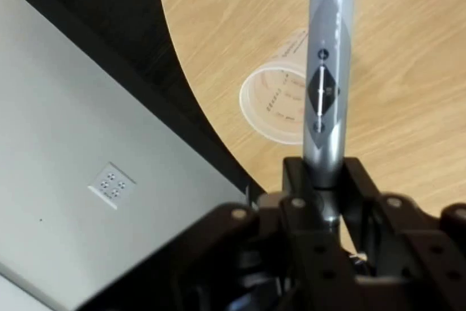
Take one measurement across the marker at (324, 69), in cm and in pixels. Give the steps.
True size ≈ 1.5 cm
Edge pixels: (306, 69), (349, 71)
Apparent size = sqrt((349 - 306)^2 + (71 - 69)^2) = 43 px
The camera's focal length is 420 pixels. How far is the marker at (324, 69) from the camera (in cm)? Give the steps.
Distance = focal length * true size / apparent size = 420 * 1.5 / 43 = 14.7 cm
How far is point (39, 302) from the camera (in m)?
1.141
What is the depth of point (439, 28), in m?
0.413
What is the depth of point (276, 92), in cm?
45.5
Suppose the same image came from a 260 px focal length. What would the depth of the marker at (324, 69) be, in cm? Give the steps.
Distance = focal length * true size / apparent size = 260 * 1.5 / 43 = 9.1 cm
